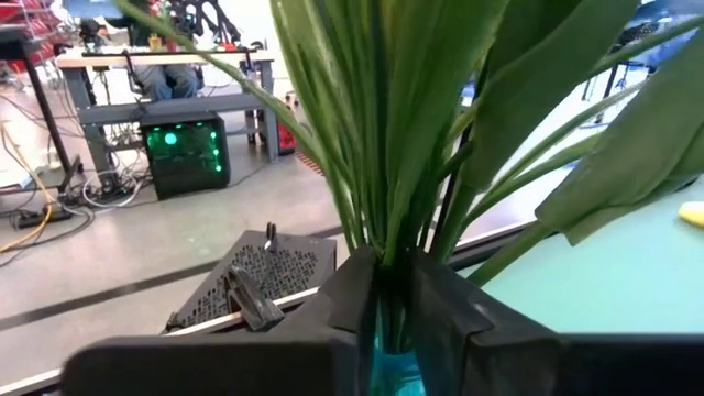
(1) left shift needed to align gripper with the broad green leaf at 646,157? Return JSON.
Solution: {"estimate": false}
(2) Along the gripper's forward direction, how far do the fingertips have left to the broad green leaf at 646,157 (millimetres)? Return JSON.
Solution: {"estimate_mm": 6}
